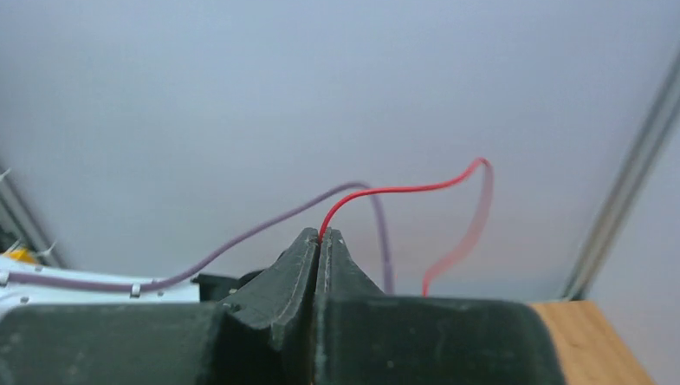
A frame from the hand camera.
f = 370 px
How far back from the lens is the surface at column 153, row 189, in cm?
Approximately 61.1 cm.
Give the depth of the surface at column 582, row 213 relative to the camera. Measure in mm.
It's 676 mm away.
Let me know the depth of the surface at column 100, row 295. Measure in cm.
Roughly 31.4 cm.
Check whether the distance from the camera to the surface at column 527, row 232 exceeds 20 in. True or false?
True
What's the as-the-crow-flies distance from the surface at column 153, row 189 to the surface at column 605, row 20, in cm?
Looks like 70.5 cm.
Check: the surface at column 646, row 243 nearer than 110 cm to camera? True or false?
True
